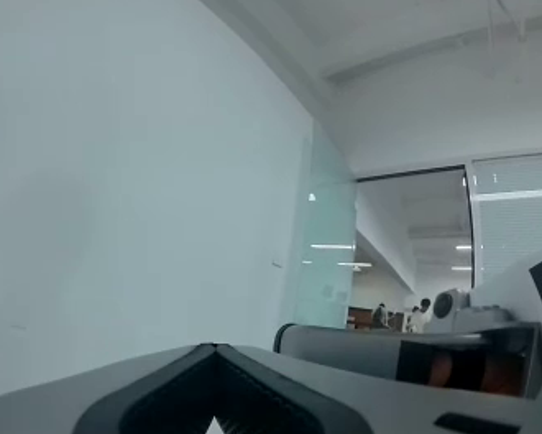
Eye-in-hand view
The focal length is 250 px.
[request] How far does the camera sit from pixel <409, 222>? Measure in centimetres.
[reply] 452.3 cm
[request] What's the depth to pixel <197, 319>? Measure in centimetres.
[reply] 84.5 cm
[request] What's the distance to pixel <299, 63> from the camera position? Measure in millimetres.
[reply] 1978 mm
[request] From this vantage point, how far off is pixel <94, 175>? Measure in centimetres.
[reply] 59.1 cm
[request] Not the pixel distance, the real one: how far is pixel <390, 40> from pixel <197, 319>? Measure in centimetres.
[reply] 252.6 cm
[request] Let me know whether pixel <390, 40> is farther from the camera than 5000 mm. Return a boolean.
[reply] false
